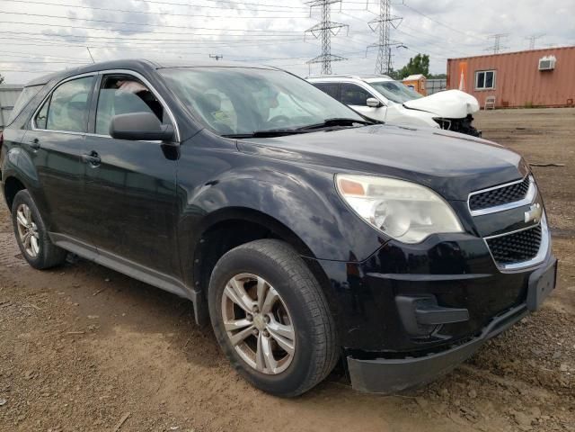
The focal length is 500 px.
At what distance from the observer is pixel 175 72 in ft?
10.6

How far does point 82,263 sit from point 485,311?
395 centimetres

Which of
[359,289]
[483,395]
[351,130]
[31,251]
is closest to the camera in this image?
[359,289]

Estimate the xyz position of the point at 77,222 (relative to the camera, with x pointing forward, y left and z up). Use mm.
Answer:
(3760, 1588, -51)

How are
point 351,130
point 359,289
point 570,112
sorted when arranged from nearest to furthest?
point 359,289, point 351,130, point 570,112

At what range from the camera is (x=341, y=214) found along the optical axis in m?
2.16

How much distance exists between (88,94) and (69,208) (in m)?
0.87

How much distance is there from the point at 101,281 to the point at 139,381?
5.93 feet

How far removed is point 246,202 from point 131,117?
90cm

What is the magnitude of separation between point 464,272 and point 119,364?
6.81 feet

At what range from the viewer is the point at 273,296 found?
2422 mm

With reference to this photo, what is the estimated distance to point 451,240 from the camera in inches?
82.4

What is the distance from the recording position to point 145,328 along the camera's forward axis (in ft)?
11.3

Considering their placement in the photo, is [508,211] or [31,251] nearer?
[508,211]

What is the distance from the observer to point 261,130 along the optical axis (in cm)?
296

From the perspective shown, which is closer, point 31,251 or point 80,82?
point 80,82

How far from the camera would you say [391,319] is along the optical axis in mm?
2102

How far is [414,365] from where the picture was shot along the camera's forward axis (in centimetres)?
212

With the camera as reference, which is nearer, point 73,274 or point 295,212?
point 295,212

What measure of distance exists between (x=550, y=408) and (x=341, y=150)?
1.60 metres

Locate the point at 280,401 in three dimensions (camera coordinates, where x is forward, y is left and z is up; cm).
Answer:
(257, 3, -96)

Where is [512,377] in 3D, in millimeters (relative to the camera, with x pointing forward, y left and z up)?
(2643, -1197, -858)

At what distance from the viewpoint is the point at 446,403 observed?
248 centimetres
